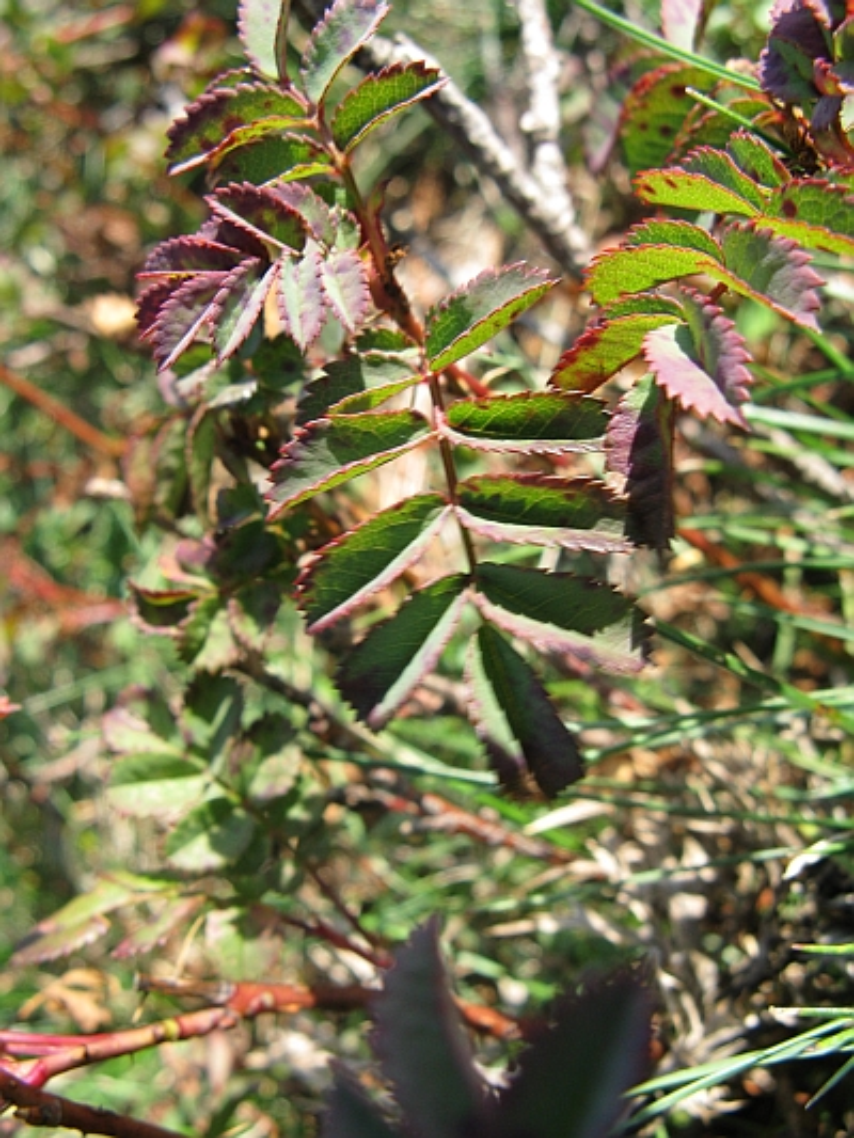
[INFO] true width of the green leaflet located at 517,718: 8 mm.
[INFO] depth of the green leaflet located at 517,718: 167 mm.
[INFO] the green leaflet located at 517,718 len: 18 mm.
